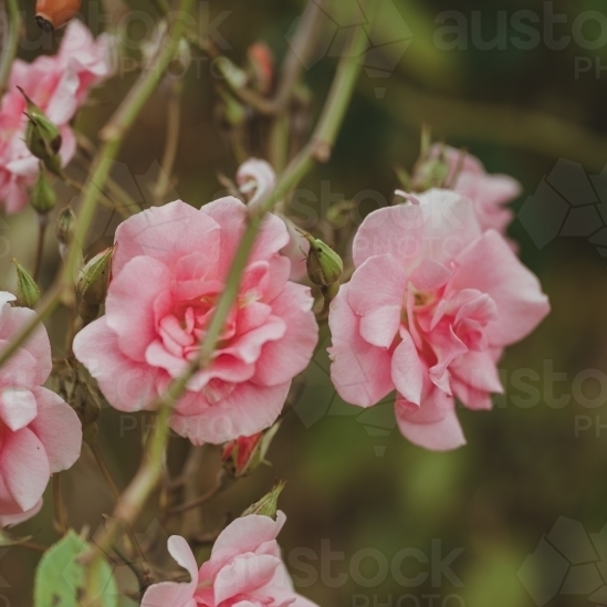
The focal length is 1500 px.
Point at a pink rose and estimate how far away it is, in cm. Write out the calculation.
Pixel: (429, 315)
Edge pixels: (405, 435), (456, 194)
Span in the image = √((456 − 405)² + (435 − 194)²) = 246 px
Real span ≈ 5.9 cm
Distance from the camera = focal length × real span / span in the image = 1500 × 5.9 / 246 = 36.0 cm
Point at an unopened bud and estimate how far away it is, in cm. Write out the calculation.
Pixel: (42, 136)
Edge pixels: (22, 90), (56, 171)
Span in the image = √((56 − 22)² + (171 − 90)²) = 88 px
Real span ≈ 2.2 cm
Distance from the camera = focal length × real span / span in the image = 1500 × 2.2 / 88 = 37.5 cm
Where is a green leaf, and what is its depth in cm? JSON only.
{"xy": [73, 595], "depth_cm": 31.8}
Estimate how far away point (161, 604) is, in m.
0.322
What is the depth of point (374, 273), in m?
0.343
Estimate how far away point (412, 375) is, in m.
0.347
